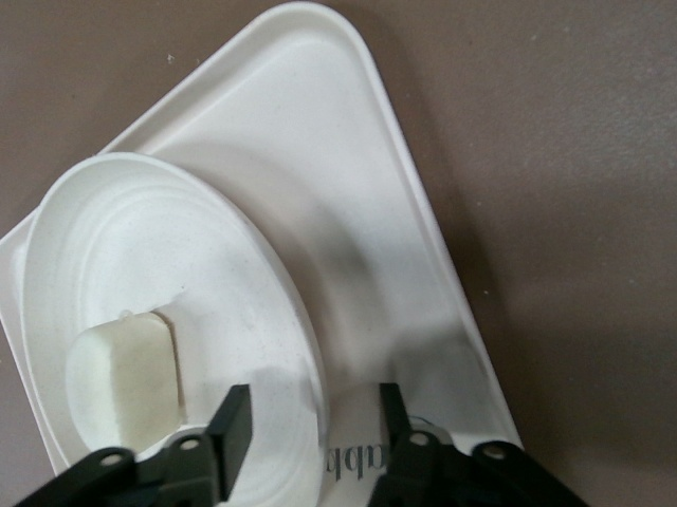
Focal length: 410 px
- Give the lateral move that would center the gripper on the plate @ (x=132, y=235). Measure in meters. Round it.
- 0.09 m left.
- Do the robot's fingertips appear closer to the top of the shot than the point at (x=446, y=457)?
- Yes.
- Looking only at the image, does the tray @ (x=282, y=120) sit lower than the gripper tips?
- No.
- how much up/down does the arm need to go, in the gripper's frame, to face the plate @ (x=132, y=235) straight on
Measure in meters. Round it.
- 0.06 m up.
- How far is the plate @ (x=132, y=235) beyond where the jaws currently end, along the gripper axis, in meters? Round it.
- 0.05 m.
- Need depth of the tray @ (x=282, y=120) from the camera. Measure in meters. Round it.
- 0.16 m.
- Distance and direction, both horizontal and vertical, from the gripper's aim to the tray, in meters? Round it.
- 0.01 m left and 0.11 m up.
